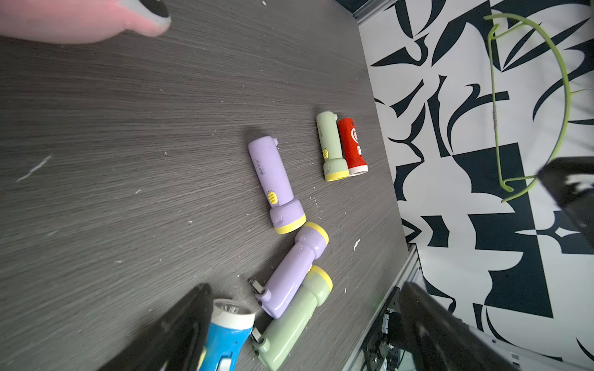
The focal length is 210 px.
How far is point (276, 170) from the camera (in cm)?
27.0
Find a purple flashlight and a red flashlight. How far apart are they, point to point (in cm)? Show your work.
Purple flashlight: pixel (275, 295), depth ≈ 24.8 cm
Red flashlight: pixel (357, 165), depth ≈ 42.6 cm
Gap across the image ≈ 21.3 cm
Depth gap = 42.6 - 24.8 = 17.8 cm
Straight-line distance = √(gap across the image² + depth gap²) = √(21.3² + 17.8²) = 27.8 cm
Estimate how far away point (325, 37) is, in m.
0.490
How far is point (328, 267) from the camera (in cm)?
37.2
